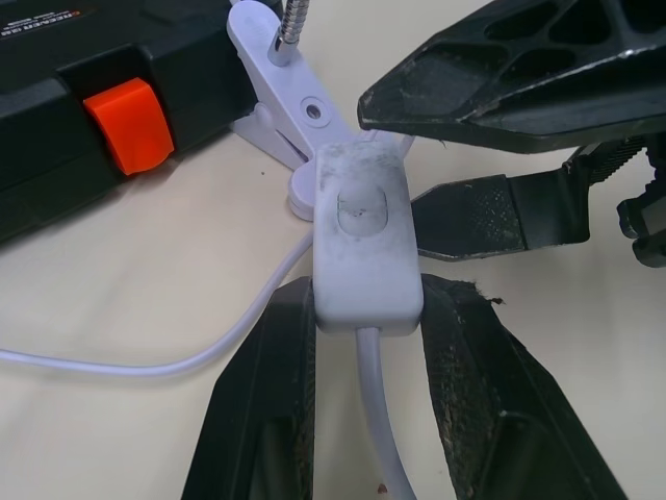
What's the depth of the small white oblong switch at (364, 238) in this frame?
A) 52 millimeters
B) 94 millimeters
-> B)
Is the surface at (465, 313) located more distant from the camera compared to the surface at (620, 333)?
A) No
B) Yes
-> A)
Which has more distance from the camera: the surface at (341, 469) or the surface at (190, 204)?
A) the surface at (341, 469)
B) the surface at (190, 204)
-> B)
For the surface at (567, 405) and the surface at (489, 239), whose distance to the camera is larger?
A) the surface at (567, 405)
B) the surface at (489, 239)
-> B)
In this picture, how far from the camera is the surface at (156, 208)?
A) 215 millimeters
B) 129 millimeters
-> A)
